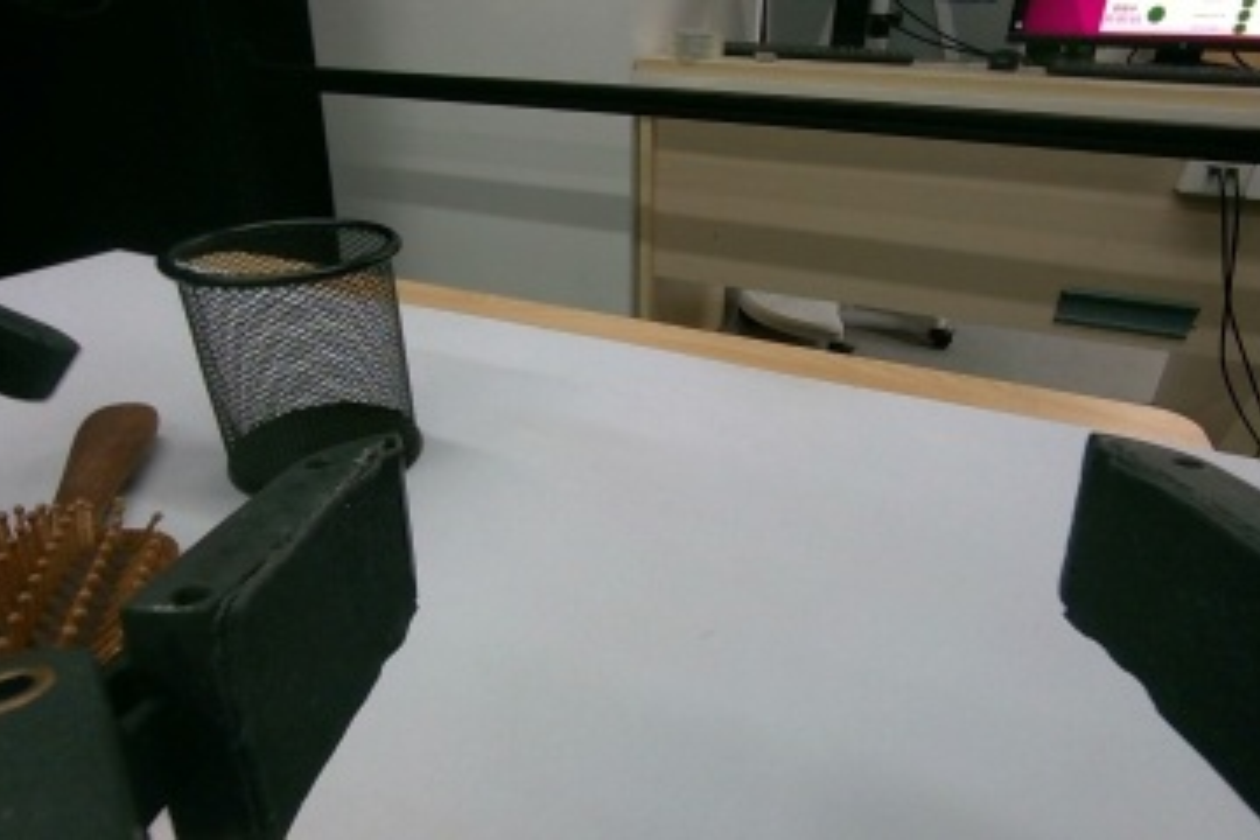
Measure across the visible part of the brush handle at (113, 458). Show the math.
Physical size: about 3.1 cm
Edges: (73, 439), (136, 470)
Size in the image = sqrt((136 - 73)^2 + (470 - 439)^2) = 70 px
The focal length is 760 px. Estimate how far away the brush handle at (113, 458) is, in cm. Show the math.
Distance from the camera = focal length * physical size / size in the image = 760 * 3.1 / 70 = 33.7 cm
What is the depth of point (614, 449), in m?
0.360
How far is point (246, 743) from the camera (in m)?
0.060
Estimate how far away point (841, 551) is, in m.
0.295
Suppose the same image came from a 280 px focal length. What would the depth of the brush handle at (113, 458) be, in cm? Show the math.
Distance from the camera = focal length * physical size / size in the image = 280 * 3.1 / 70 = 12.4 cm
